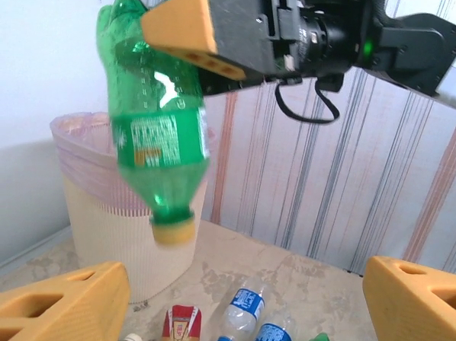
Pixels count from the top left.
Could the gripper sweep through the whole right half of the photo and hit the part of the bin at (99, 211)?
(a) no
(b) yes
(a)
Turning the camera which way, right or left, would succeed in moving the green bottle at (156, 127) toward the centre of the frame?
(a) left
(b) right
(a)
